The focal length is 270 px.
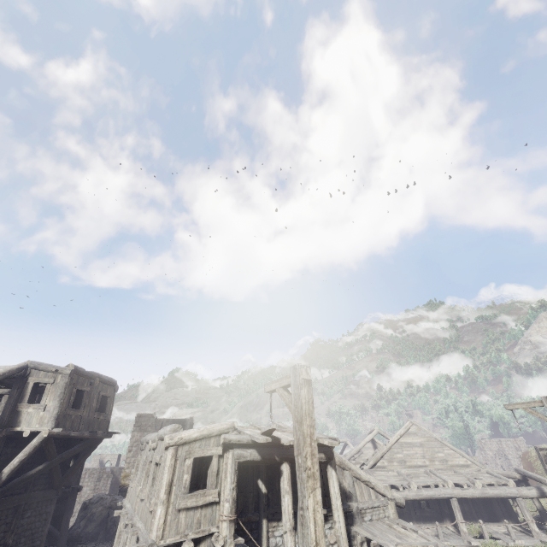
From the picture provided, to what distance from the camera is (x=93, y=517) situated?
745 inches

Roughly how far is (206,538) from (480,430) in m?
68.4

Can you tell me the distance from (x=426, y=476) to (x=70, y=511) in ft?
75.0

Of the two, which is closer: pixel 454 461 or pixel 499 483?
pixel 499 483

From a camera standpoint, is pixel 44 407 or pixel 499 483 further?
pixel 499 483

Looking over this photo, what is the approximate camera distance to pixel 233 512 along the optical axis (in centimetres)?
902

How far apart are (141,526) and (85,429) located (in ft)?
26.8

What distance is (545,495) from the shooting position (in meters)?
16.9

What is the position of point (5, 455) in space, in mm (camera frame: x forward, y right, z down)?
(12742, -12483, 8462)

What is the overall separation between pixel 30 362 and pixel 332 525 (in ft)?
55.5

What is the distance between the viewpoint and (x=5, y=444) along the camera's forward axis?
12773 mm

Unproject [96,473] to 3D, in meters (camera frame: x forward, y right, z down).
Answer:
(37.94, -24.60, 27.80)

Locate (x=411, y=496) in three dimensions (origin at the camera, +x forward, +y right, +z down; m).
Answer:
(17.02, 8.59, 13.85)

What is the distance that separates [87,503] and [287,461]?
1899 cm

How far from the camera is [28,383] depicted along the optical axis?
45.5 ft

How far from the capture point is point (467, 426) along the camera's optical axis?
179 feet

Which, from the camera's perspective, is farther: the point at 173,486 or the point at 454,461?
the point at 454,461

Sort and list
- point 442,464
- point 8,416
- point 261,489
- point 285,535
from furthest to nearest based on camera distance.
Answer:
point 442,464, point 8,416, point 261,489, point 285,535

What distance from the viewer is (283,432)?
39.0 feet

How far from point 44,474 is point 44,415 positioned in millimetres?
4567

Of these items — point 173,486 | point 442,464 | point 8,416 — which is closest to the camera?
point 173,486

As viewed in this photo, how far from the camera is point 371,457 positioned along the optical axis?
20219mm

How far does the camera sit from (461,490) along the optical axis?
56.5 ft
